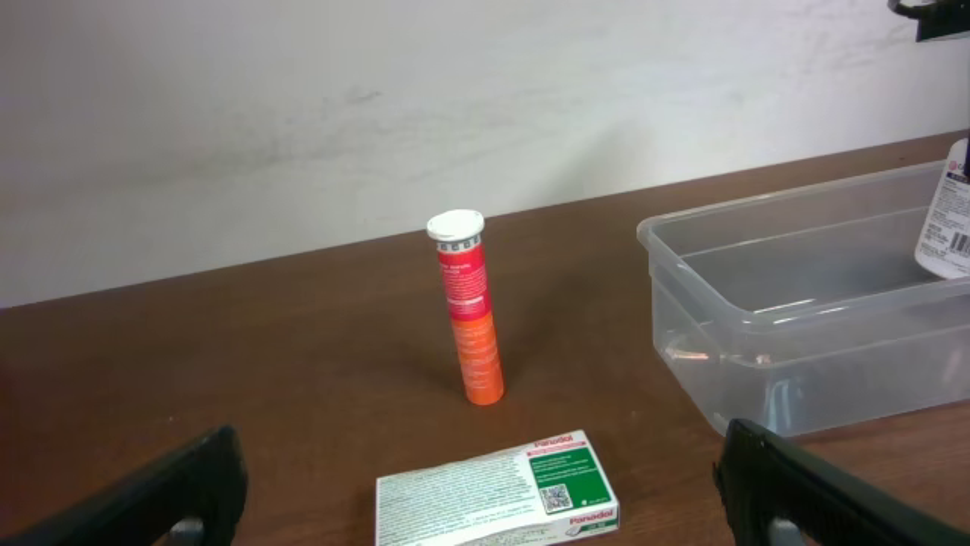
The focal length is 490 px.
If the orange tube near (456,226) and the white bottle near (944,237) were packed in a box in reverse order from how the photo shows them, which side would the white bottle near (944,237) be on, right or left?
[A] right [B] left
[B]
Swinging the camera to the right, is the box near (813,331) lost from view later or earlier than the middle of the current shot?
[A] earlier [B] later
[B]
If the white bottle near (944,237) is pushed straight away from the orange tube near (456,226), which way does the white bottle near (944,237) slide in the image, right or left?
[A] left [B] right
[B]
